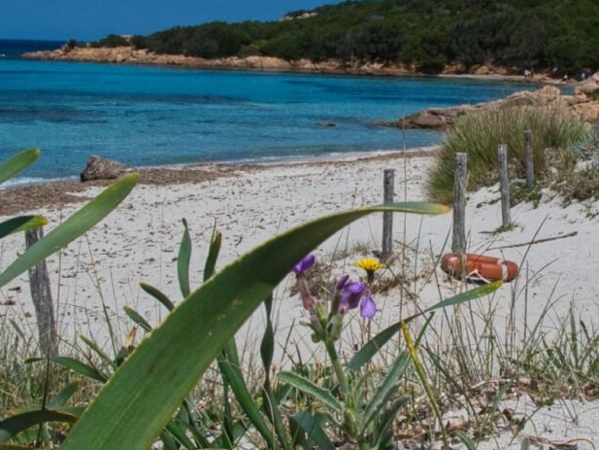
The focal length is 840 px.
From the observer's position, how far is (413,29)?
71.5 m

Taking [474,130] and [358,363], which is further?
[474,130]

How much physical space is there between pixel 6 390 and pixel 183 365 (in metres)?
2.46

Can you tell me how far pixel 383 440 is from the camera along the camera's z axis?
3.77ft

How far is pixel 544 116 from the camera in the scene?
40.4 ft

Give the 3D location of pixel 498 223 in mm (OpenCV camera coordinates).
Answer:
(2397, -25, 9947)

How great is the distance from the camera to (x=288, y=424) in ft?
6.35

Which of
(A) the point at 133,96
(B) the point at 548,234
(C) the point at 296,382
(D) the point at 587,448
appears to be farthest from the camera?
(A) the point at 133,96

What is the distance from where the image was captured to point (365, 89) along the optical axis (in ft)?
162

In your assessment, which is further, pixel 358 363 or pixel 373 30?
pixel 373 30

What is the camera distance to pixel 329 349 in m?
1.10

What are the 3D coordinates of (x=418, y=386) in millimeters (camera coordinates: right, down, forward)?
(335, 453, 2327)

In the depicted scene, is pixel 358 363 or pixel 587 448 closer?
pixel 358 363

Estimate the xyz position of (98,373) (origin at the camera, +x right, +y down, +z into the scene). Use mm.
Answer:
(-463, 344, 1979)

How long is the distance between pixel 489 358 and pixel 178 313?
208 cm

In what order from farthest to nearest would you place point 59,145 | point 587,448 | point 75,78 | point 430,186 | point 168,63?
point 168,63
point 75,78
point 59,145
point 430,186
point 587,448

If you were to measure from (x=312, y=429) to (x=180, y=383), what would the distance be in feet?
2.30

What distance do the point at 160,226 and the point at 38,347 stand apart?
7008 millimetres

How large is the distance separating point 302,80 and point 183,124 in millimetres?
30743

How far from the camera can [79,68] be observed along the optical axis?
70.8m

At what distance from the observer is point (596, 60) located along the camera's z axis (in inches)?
2168

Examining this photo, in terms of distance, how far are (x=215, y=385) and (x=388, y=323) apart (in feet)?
9.33

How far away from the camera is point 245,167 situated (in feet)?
63.3
